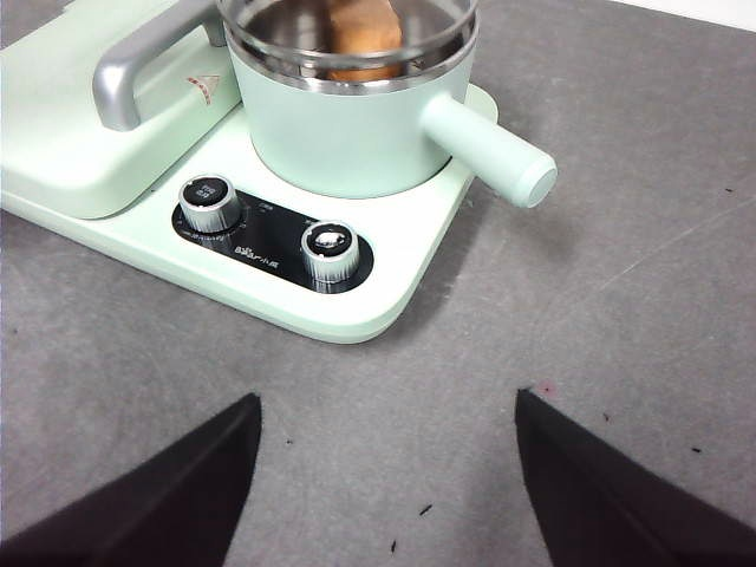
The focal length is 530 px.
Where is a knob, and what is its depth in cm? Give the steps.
Pixel: (208, 200)
Edges: (196, 177), (222, 230)
Size in pixels = sqrt((222 - 196)**2 + (230 - 177)**2) = 59 px
Actual size ~ 3.7 cm
Distance = focal length * actual size / size in pixels = 530 * 3.7 / 59 = 33.2 cm
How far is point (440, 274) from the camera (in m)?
0.39
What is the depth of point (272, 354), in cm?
34.5
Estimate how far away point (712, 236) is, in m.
0.41
